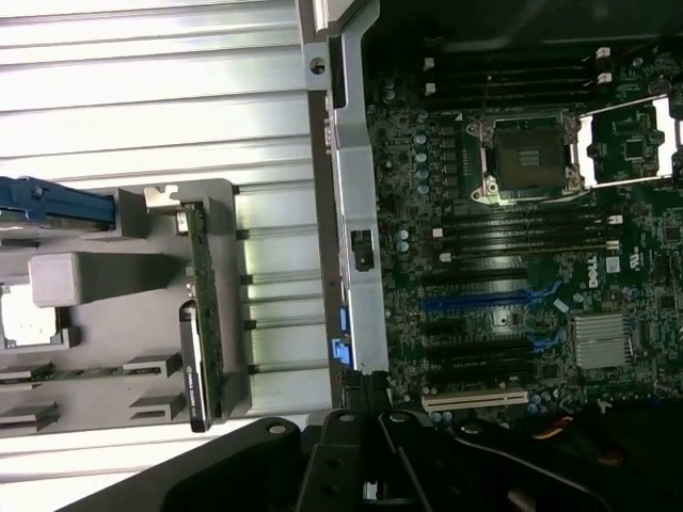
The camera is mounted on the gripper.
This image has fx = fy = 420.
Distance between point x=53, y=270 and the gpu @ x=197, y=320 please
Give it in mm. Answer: 94 mm
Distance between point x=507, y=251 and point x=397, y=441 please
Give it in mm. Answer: 290 mm
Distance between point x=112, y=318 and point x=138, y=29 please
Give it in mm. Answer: 255 mm
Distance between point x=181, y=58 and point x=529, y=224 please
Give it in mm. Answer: 333 mm
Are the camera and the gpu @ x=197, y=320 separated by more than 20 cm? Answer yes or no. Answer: yes
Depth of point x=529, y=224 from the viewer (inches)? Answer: 13.8 in
